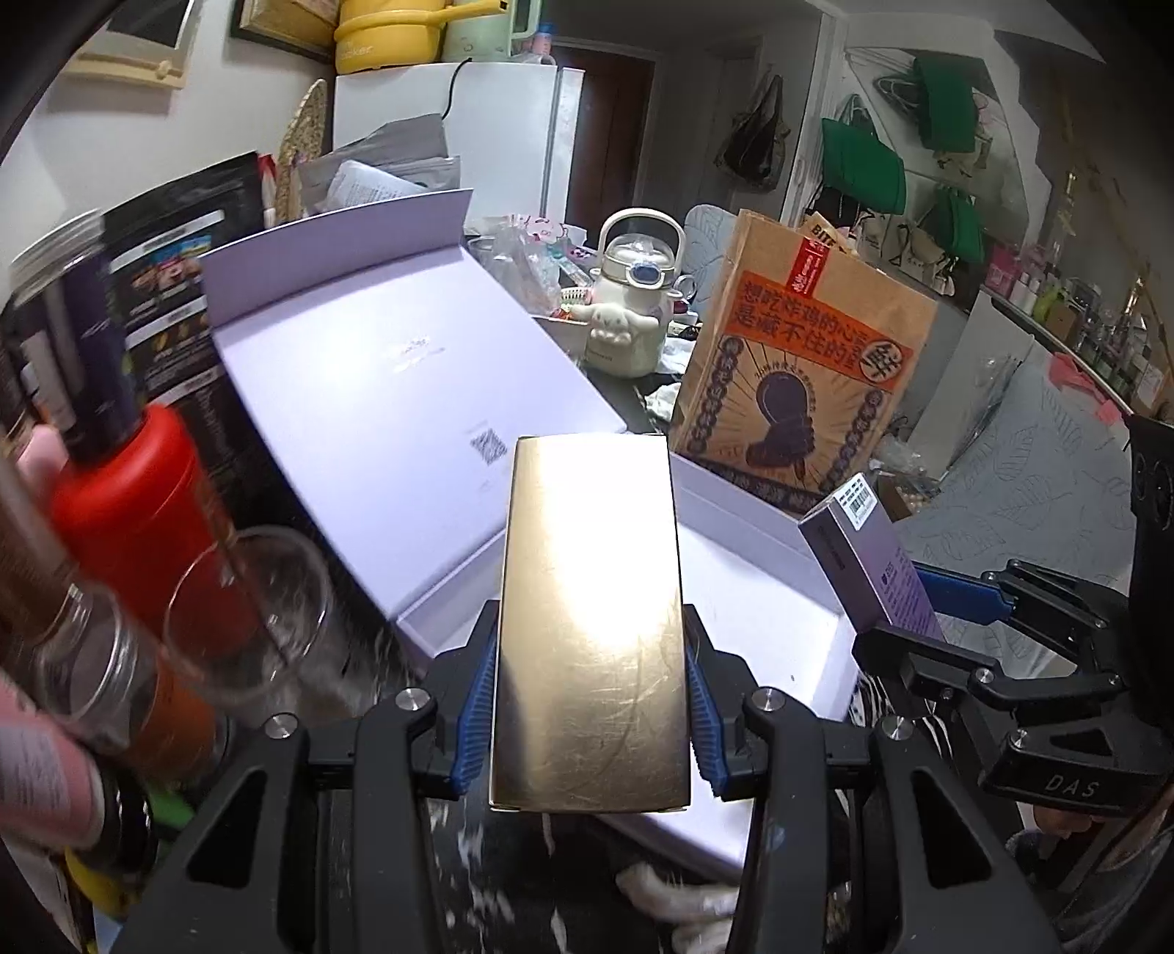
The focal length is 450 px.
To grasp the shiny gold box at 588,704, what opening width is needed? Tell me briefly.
Approximately 4.2 centimetres.
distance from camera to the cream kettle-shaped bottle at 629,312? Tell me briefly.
Close to 44.1 centimetres.
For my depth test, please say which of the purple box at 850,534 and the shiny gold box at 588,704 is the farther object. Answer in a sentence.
It's the purple box.
